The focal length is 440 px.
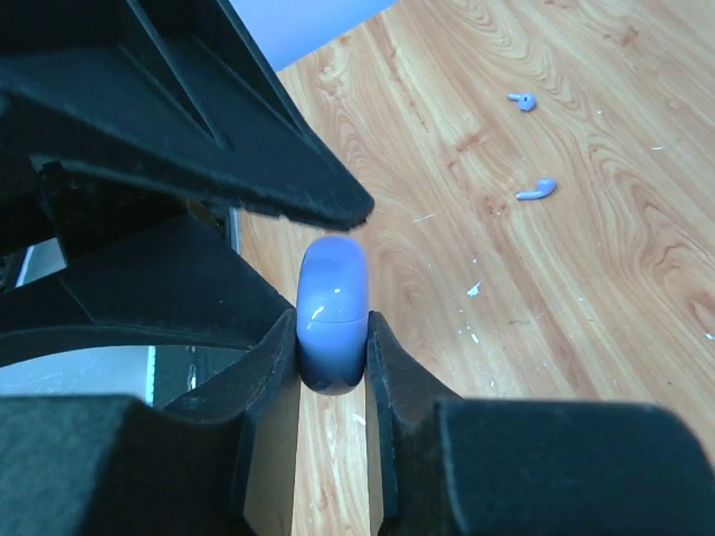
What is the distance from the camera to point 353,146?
1.691ft

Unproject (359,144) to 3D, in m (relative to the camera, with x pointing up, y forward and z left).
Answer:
(0.142, 0.514, -0.006)

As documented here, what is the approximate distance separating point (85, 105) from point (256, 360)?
0.063 meters

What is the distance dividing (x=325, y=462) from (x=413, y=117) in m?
0.371

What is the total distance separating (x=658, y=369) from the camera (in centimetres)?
28.4

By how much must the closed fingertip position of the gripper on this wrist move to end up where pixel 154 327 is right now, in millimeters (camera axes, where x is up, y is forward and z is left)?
(-1, -7, 59)

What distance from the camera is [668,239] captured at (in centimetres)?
31.9

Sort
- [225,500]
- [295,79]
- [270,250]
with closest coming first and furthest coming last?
[225,500], [270,250], [295,79]

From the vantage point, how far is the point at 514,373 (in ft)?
1.050

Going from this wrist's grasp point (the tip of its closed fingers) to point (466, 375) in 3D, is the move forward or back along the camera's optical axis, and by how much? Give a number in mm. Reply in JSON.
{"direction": "forward", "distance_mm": 184}

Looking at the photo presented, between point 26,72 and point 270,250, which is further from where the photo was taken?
point 270,250

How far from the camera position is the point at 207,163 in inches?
3.60

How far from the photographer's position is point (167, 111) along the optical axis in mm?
98

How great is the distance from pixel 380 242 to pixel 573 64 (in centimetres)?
26.8

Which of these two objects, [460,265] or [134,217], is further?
[460,265]

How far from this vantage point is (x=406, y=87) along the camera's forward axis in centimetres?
52.7

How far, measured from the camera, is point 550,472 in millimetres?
31

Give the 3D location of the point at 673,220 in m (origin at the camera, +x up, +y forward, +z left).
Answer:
(0.034, 0.324, -0.240)

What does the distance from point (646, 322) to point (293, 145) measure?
300 mm

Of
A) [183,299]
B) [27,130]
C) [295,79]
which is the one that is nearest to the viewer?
[27,130]

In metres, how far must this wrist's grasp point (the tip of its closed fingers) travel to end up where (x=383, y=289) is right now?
0.256

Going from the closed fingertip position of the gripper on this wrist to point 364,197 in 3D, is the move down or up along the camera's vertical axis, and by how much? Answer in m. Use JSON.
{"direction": "up", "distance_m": 0.036}

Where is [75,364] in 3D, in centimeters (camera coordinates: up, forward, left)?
(-12.4, 53.5, 34.7)

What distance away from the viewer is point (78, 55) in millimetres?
99

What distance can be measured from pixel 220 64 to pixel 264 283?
7.9 cm

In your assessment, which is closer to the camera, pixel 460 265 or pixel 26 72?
pixel 26 72

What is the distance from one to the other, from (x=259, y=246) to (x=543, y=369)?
1.064ft
